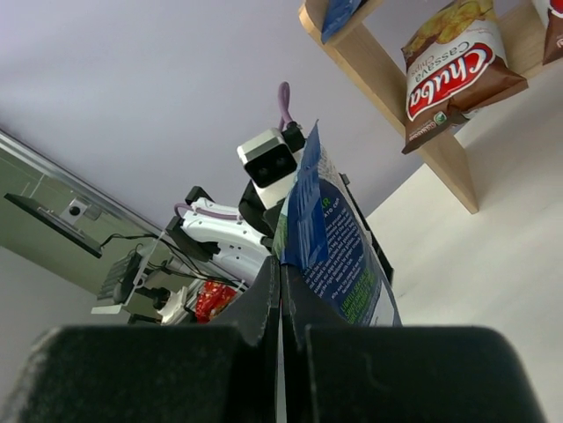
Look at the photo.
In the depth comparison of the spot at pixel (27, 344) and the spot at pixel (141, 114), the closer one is the spot at pixel (27, 344).
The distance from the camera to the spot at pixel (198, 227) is 541 millimeters.
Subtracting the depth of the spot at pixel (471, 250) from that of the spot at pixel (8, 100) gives 104 millimeters.
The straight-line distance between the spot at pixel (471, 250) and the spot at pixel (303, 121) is 457 millimeters.
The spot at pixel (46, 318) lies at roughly 2362 millimeters from the camera.
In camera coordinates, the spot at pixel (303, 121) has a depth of 820 millimeters.
